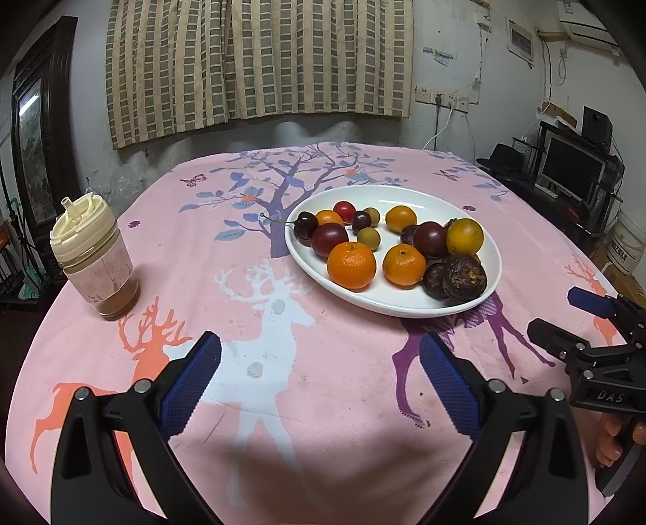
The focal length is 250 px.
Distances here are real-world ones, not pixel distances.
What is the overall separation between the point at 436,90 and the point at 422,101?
11.7 cm

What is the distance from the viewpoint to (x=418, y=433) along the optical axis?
0.131 meters

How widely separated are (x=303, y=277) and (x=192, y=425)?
0.176 meters

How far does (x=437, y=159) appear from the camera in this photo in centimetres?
64.1

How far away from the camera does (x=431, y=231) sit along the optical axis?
0.756 feet

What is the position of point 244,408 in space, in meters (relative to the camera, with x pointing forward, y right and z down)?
(0.149, -0.053, 0.100)

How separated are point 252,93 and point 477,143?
47.81 inches

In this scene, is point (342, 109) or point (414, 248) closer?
point (414, 248)

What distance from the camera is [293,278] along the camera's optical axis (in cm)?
25.5

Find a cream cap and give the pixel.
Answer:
(83, 231)

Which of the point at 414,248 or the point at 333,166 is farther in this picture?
the point at 333,166

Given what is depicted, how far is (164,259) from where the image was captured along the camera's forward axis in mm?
276

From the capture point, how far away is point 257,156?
0.609m

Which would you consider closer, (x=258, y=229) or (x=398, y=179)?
(x=258, y=229)

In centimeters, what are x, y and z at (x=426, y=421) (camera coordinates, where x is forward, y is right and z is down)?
(13.7, 7.5, 10.9)

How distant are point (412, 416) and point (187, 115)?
1.124m

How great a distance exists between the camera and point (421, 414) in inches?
5.61

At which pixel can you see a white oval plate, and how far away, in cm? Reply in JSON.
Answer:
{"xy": [404, 198], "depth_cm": 36.0}

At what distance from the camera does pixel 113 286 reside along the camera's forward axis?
0.185 metres
